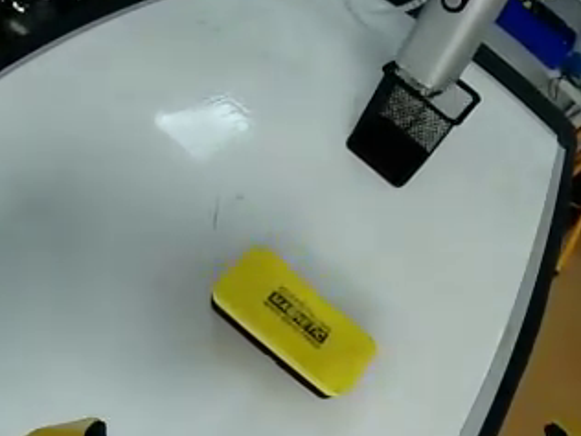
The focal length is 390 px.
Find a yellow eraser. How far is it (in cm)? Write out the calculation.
Location: (265, 298)
Opposite edges: (230, 269), (358, 379)
Span in the image = √((358 − 230)² + (379 − 269)²) = 169 px
True span ≈ 10.9 cm
Depth = focal length × true span / span in the image = 390 × 10.9 / 169 = 25.2 cm
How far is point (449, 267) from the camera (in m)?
0.34
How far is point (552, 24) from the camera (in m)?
1.34
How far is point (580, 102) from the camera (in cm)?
143.3
